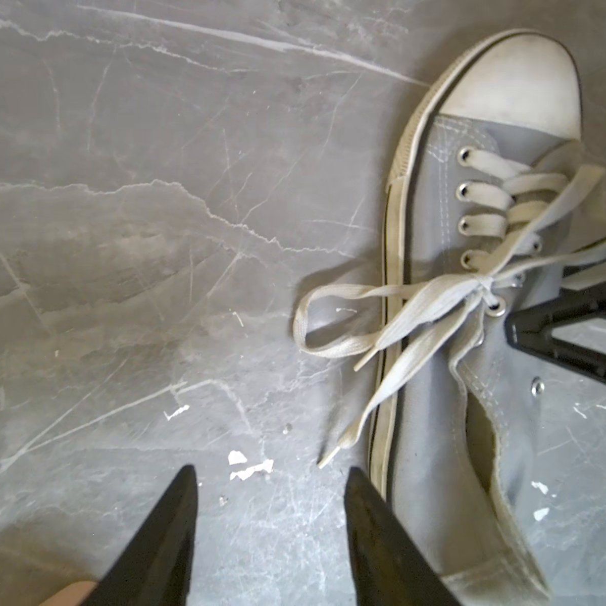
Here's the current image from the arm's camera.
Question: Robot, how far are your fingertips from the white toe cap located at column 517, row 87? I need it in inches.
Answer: 9.0 in.

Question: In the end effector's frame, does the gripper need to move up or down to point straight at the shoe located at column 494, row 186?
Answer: Up.

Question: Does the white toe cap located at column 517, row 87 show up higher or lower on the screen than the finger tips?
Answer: Higher.

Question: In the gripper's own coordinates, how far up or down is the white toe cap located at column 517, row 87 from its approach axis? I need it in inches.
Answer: Up by 3.9 in.

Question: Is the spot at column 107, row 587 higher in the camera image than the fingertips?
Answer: No.

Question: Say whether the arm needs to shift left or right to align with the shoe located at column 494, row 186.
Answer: Right.

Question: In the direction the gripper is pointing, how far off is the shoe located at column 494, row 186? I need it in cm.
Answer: 12.7 cm.

